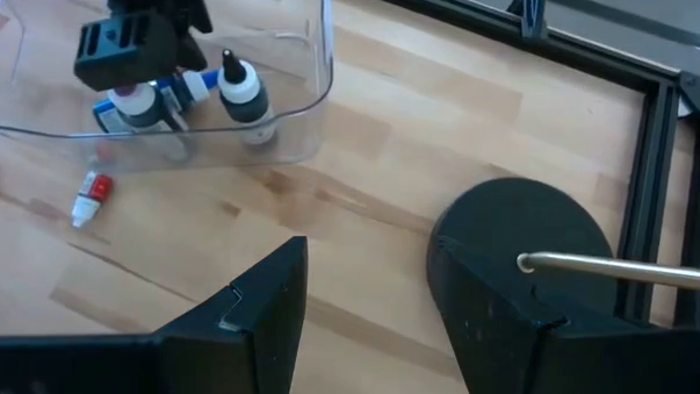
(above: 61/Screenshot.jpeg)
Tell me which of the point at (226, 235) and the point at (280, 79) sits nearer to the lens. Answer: point at (226, 235)
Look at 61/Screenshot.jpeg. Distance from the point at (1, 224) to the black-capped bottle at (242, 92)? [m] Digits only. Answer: 0.245
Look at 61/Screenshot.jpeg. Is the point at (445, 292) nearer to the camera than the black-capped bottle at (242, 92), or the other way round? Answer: point at (445, 292)
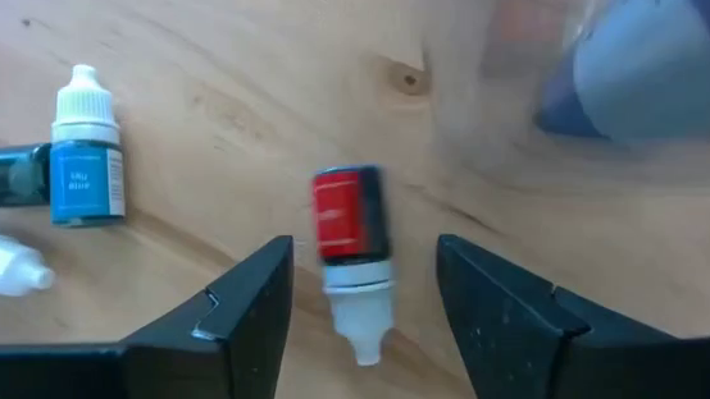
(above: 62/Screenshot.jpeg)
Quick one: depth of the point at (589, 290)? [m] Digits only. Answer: 0.097
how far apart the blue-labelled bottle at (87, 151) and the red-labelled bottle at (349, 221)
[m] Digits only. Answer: 0.071
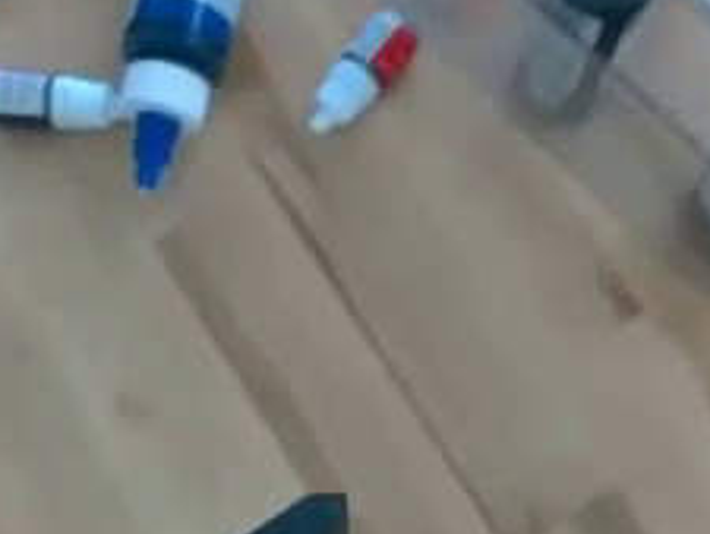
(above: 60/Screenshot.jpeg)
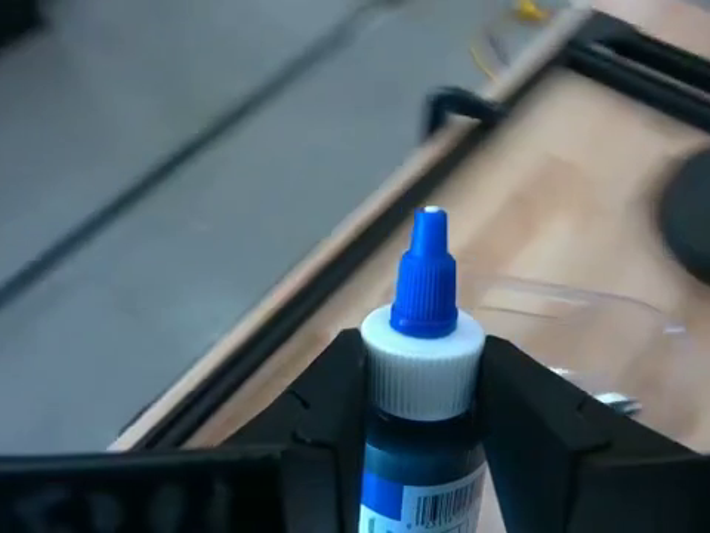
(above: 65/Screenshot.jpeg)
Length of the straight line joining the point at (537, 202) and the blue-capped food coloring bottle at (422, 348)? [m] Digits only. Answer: 0.357
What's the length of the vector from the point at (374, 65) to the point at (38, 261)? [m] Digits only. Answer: 1.256
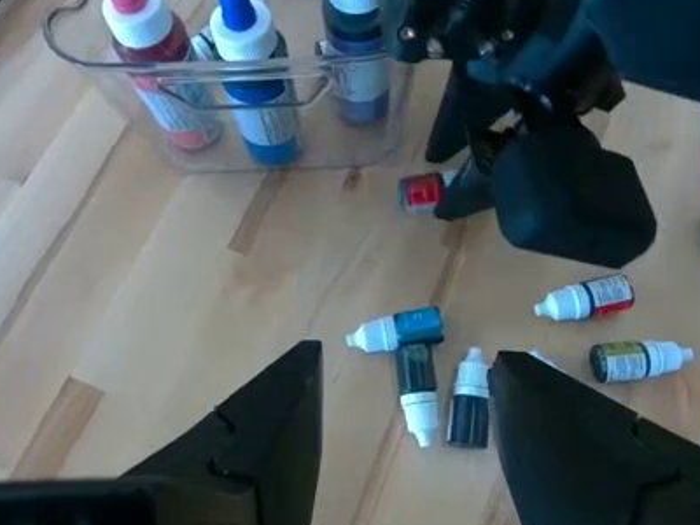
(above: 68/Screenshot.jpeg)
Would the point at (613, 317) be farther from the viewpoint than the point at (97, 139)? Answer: No.
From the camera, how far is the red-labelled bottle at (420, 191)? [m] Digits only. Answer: 0.321
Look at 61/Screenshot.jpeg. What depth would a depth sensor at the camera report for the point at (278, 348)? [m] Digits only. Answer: 0.072
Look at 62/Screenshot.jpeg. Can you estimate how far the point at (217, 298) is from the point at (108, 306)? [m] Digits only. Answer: 0.063
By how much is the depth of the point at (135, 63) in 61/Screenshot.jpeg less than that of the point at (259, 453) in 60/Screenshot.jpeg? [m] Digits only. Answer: 0.107
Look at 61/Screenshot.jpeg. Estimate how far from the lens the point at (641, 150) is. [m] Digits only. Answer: 0.363
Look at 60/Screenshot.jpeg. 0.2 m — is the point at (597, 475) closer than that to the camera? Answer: No.
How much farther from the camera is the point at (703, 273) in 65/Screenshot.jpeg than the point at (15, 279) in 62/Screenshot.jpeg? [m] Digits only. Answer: 0.248
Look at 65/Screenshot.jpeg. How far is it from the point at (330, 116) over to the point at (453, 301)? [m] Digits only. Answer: 1.607
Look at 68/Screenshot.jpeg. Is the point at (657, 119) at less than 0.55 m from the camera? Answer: Yes.
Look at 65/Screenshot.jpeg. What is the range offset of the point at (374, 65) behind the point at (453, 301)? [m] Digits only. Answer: 1.613
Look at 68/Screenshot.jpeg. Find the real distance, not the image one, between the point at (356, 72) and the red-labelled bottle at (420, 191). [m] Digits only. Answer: 0.087
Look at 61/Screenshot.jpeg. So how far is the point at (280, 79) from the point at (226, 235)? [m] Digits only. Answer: 0.164
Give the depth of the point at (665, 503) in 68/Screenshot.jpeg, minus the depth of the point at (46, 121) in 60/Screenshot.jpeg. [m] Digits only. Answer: -0.308
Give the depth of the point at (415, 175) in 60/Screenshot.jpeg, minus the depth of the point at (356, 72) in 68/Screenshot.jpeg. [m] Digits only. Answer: 0.113
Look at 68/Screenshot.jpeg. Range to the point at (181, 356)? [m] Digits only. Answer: 0.298
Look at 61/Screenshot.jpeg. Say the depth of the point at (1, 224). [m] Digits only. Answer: 0.321
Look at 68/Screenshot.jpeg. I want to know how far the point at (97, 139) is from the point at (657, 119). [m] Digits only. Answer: 0.340
